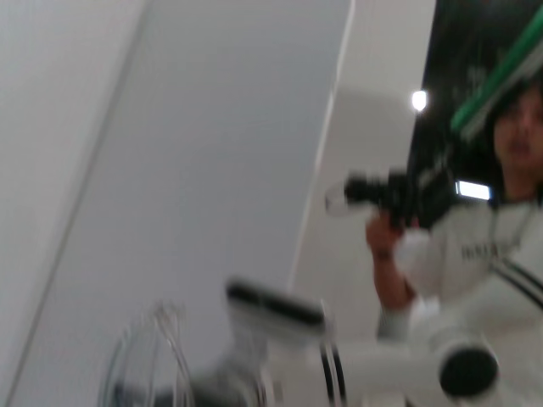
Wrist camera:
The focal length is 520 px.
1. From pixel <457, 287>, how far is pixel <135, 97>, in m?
Somewhere around 0.83 m.
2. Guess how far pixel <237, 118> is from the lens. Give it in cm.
It's 94 cm away.
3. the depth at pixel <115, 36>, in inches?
Close to 36 in.
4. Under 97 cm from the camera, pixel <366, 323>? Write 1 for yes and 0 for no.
0
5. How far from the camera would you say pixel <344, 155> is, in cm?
Close to 202 cm.
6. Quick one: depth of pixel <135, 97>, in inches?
Depth: 37 in.
